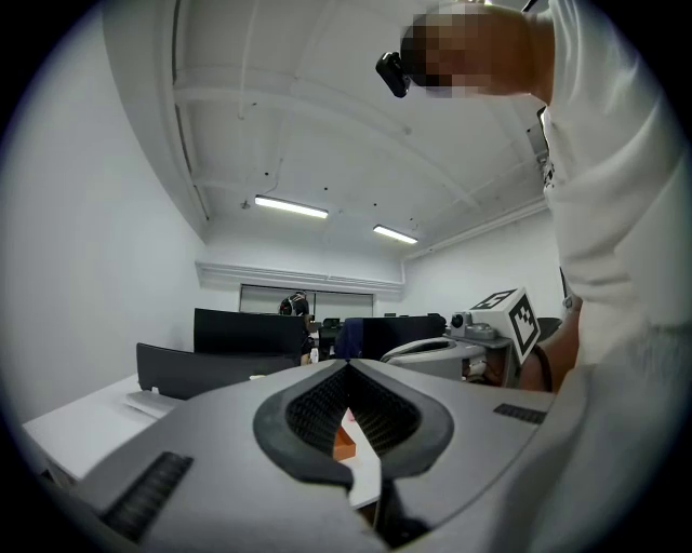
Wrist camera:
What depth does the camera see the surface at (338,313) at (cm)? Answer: Approximately 442.7 centimetres
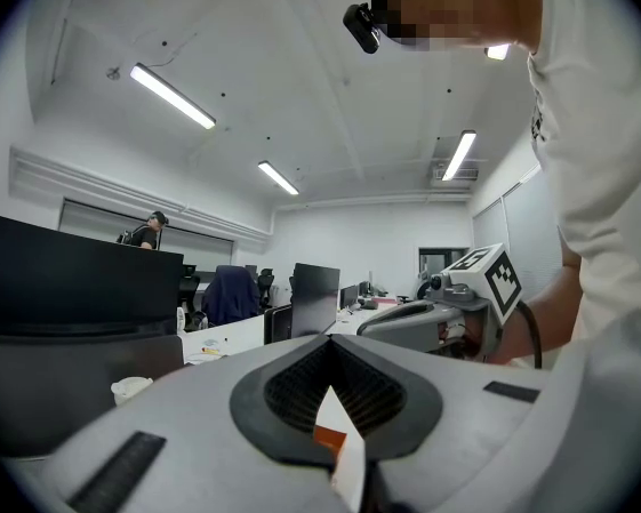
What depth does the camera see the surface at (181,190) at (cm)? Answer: Approximately 257.0 centimetres
